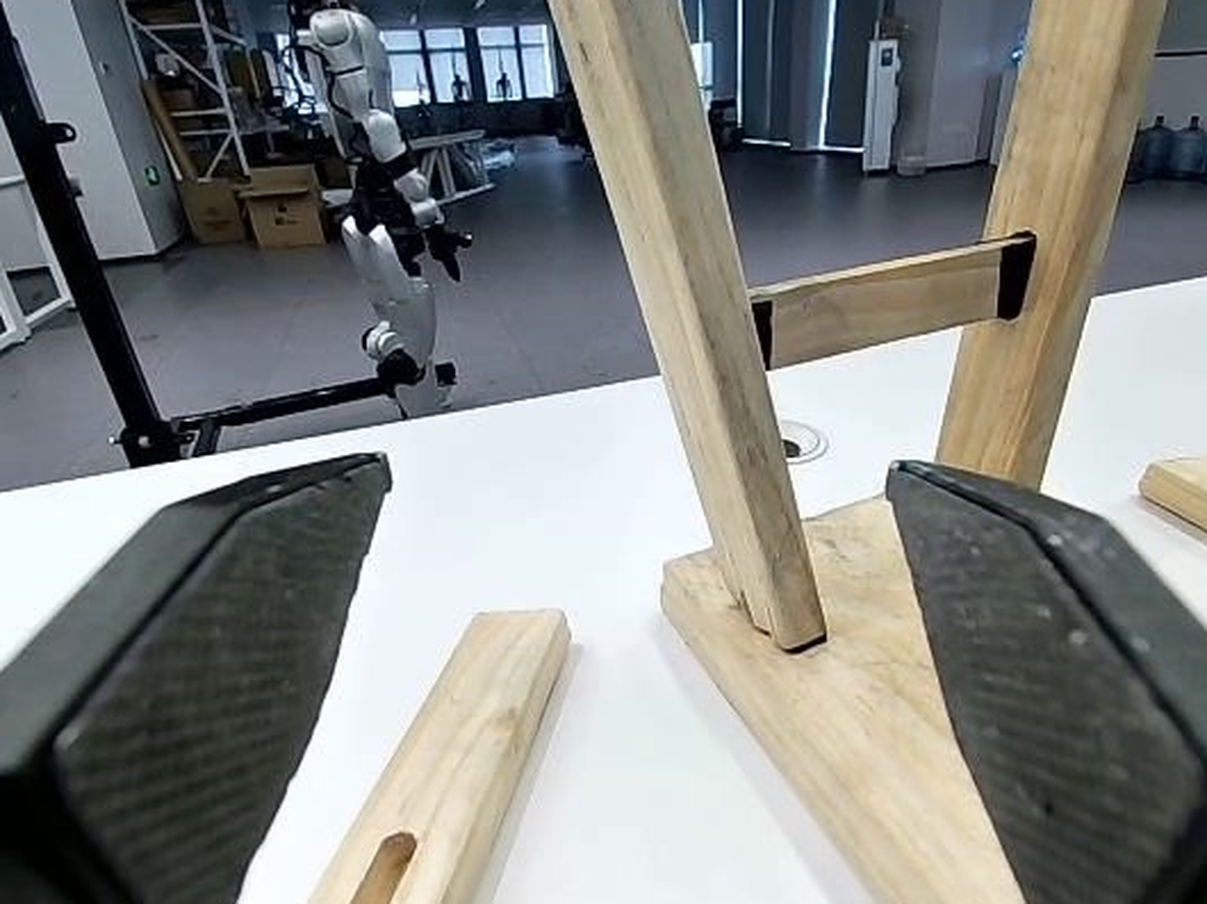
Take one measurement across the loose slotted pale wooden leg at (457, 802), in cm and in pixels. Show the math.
Physical size: about 4.0 cm
Edges: (388, 763), (505, 829)
Apparent size = sqrt((505 - 388)^2 + (829 - 763)^2) = 134 px
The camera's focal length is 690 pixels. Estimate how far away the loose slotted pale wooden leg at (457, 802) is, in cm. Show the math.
Distance = focal length * physical size / apparent size = 690 * 4.0 / 134 = 20.6 cm
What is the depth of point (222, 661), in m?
0.062
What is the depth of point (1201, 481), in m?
0.325
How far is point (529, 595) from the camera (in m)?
0.310
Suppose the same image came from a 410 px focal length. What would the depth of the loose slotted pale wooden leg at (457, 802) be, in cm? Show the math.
Distance = focal length * physical size / apparent size = 410 * 4.0 / 134 = 12.2 cm
